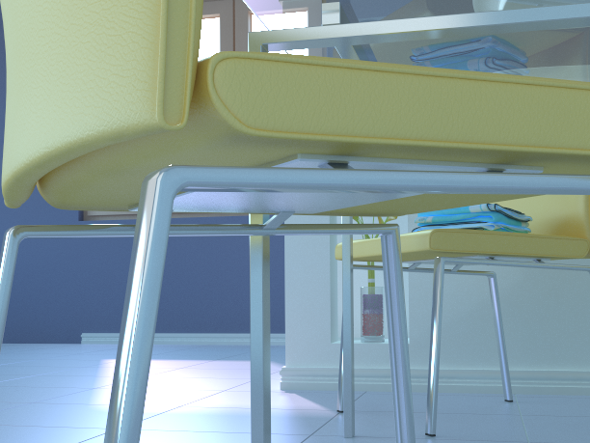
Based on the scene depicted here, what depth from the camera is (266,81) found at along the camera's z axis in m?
0.41

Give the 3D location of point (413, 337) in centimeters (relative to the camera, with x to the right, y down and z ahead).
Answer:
(32, 31, 231)

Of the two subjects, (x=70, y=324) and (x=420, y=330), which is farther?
(x=70, y=324)

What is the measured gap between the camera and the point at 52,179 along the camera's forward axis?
0.62m

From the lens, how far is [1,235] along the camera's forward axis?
5.05 metres

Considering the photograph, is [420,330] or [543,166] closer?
[543,166]

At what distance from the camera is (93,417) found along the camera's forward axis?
1.82 m

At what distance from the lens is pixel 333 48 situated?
1130 mm

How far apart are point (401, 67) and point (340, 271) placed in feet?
7.53

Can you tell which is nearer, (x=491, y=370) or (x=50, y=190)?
(x=50, y=190)

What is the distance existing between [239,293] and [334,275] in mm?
2315

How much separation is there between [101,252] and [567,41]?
408 cm

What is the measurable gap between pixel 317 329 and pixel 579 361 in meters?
0.69

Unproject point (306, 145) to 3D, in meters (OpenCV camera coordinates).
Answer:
(0.01, -0.04, 0.43)

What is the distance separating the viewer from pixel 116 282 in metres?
4.87

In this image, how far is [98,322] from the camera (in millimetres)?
4872

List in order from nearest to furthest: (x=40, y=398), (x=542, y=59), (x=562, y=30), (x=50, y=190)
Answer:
(x=50, y=190)
(x=562, y=30)
(x=542, y=59)
(x=40, y=398)

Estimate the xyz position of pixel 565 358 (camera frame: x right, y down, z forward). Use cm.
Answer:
(70, 36, 222)

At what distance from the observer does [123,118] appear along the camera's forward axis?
401 millimetres

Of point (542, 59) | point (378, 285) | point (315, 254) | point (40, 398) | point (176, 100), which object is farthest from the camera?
point (378, 285)

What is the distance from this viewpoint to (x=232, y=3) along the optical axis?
193 inches

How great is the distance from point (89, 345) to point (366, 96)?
456 centimetres

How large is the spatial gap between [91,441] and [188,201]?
1.00 meters
